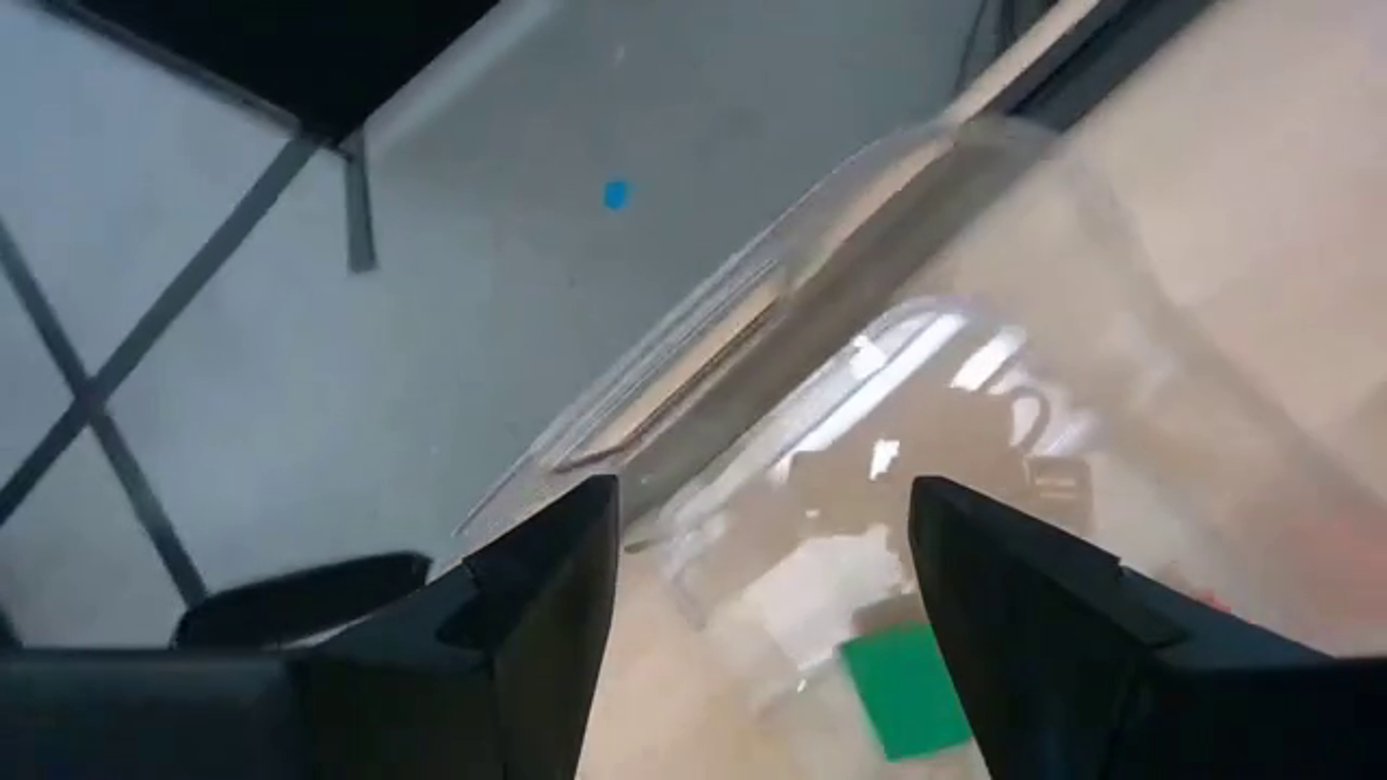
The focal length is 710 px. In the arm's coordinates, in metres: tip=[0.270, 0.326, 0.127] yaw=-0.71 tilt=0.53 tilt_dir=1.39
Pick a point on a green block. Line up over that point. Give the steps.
Green block: at (893, 659)
Spot straight below the gripper: (842, 495)
Error right in the picture ≈ 0.016 m
Error up in the picture ≈ -0.047 m
Picture right, in the arm's axes = (cos(yaw), sin(yaw)) = (cos(-0.71), sin(-0.71)) = (0.758, -0.652)
Picture up, in the arm's axes = (-sin(yaw), cos(yaw)) = (0.652, 0.758)
Move = error right · picture right + error up · picture up = 0.016 · (0.758, -0.652) + (-0.047) · (0.652, 0.758) = (-0.019, -0.046) m
Goal = tip + move = (0.270, 0.326) + (-0.019, -0.046) = (0.251, 0.280) m
Distance to move = √((-0.019)² + (-0.046)²) = 0.050 m
Lined up already (within 0.02 m)? 0.050 ≥ 0.02, so no
